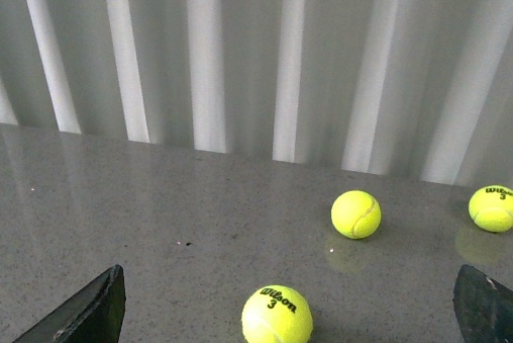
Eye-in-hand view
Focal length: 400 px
Input: To line the tool tip up with the tennis ball near column 278, row 322, do you move up or down in the image?
Output: Pointing the TCP at the tennis ball near column 278, row 322 means moving it in the image down.
Input: Would moving the gripper 28cm in its pointing direction leave it still before the tennis ball near column 278, row 322? True or false?
Output: False.
